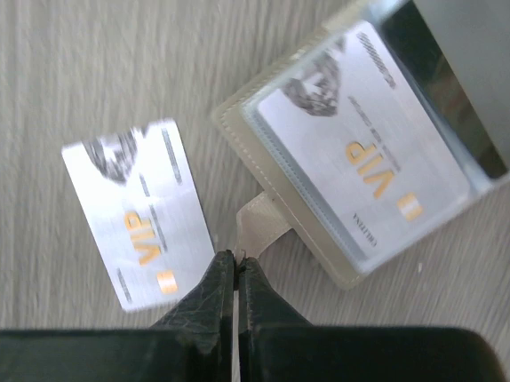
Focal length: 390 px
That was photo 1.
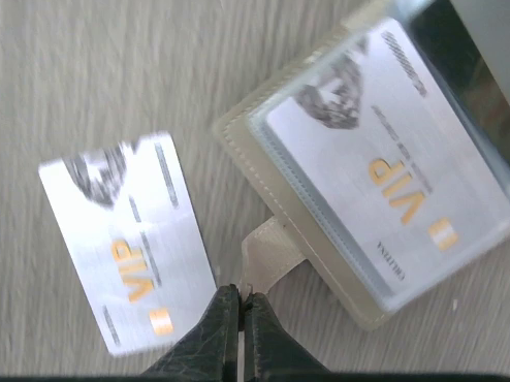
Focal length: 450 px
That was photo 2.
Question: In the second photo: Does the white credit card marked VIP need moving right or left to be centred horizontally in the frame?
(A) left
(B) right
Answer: A

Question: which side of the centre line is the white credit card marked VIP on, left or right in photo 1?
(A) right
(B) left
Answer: A

